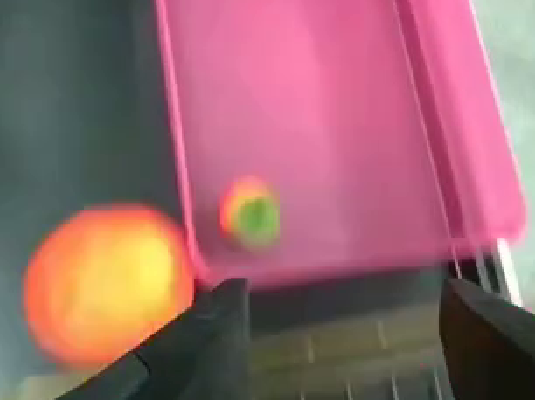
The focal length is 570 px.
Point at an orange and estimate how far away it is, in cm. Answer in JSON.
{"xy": [107, 282], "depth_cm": 23.8}
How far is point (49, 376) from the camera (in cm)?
28.2
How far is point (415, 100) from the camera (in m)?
0.390
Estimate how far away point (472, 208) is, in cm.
35.4
